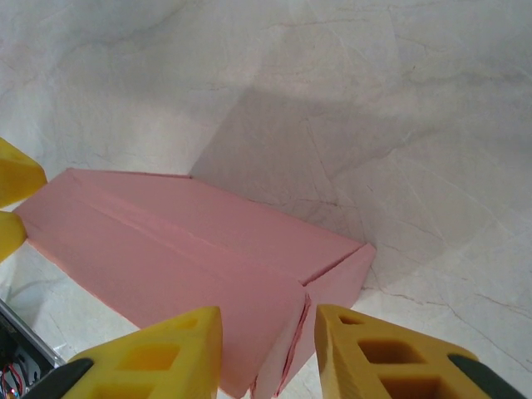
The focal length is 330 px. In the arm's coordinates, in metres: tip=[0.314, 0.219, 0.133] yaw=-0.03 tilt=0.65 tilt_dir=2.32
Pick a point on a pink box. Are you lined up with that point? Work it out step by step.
Pink box: pixel (161, 245)
Going straight down, the gripper lands at: (287, 308)
Offset right in the image ≈ -0.056 m
Offset up in the image ≈ 0.017 m
Image right, in the arm's axes = (cos(yaw), sin(yaw)) = (cos(-0.03), sin(-0.03)) = (1.000, -0.030)
Image up, in the arm's axes = (-sin(yaw), cos(yaw)) = (0.030, 1.000)
Move = offset right × image right + offset up × image up = -0.056 × (1.000, -0.030) + 0.017 × (0.030, 1.000) = (-0.055, 0.019) m
New position = tip + move = (0.314, 0.219) + (-0.055, 0.019) = (0.259, 0.238) m
Length of the move = √((-0.055)² + 0.019²) = 0.058 m
Lined up (within 0.02 m)? 0.058 ≥ 0.02, so no
